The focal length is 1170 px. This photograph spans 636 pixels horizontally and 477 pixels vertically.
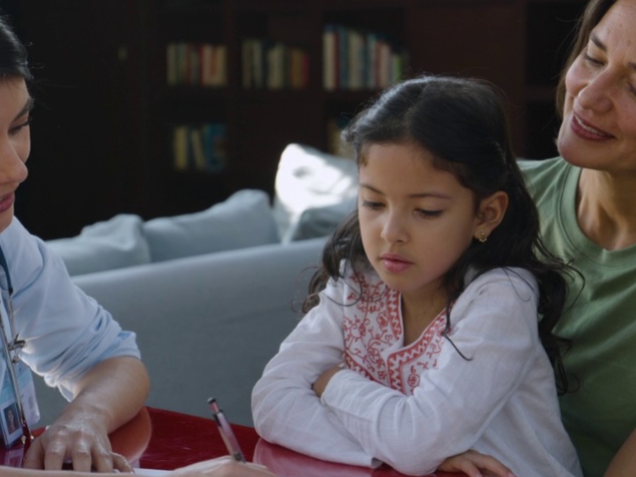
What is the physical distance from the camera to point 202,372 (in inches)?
120

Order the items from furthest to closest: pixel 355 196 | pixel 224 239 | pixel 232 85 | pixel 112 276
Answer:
pixel 232 85 > pixel 355 196 > pixel 224 239 > pixel 112 276

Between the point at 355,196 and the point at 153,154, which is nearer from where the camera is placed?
the point at 355,196

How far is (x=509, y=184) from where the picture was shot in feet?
5.29

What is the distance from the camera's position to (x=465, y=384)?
1391 mm

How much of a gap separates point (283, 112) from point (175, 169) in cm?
89

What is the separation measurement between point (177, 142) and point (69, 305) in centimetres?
529

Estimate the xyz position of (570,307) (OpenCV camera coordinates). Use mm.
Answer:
(368, 100, 1721)

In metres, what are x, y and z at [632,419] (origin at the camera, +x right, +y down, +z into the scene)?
(0.44, 0.25, 1.66)

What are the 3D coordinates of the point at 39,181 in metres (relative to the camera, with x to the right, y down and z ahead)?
(-1.70, -0.35, 7.13)

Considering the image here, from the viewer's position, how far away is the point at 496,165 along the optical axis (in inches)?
61.9

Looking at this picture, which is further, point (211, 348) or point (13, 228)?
point (211, 348)

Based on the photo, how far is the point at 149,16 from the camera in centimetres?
685

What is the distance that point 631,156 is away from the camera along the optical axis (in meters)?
1.66

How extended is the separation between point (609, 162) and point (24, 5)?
6031 mm

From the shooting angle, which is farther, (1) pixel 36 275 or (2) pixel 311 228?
(2) pixel 311 228

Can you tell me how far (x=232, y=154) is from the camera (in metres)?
6.71

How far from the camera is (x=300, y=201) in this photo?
14.3 ft

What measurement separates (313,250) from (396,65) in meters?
2.95

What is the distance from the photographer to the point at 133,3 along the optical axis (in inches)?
268

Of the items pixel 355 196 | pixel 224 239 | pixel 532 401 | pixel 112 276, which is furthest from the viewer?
pixel 355 196

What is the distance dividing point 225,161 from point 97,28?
112 centimetres

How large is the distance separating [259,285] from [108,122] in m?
4.04
